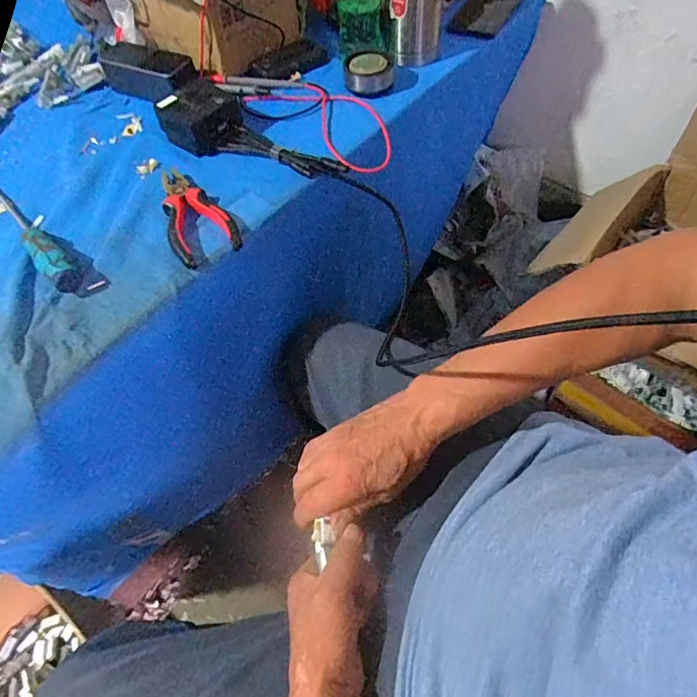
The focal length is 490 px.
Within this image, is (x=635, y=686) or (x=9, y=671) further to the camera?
(x=9, y=671)

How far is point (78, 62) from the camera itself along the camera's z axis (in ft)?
2.319

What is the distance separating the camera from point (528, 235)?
1.014 m

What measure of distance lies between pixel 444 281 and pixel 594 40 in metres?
0.503

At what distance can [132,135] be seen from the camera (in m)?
0.627

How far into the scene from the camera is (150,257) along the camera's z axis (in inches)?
19.49

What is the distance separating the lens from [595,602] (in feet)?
0.845

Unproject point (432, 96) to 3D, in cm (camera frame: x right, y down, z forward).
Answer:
(14.1, -42.5, 80.6)

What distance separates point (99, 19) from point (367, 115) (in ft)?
1.605

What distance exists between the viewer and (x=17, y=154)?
1.999ft

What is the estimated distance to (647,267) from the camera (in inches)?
13.02

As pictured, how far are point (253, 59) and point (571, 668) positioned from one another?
2.419ft

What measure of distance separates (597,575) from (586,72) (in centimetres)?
83.3

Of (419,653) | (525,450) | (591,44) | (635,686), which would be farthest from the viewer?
(591,44)

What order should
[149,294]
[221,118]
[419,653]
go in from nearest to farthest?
[419,653]
[149,294]
[221,118]

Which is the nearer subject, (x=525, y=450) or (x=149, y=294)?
(x=525, y=450)

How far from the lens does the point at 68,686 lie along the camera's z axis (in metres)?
0.433

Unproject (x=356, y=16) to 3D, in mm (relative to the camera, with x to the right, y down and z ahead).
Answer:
(11, -445, 637)

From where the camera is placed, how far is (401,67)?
2.221 feet

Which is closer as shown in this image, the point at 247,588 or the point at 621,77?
the point at 621,77

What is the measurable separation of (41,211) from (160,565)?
0.676m

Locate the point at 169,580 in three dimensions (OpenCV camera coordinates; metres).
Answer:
(-0.326, 0.422, 0.922)

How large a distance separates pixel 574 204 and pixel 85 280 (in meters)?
0.905
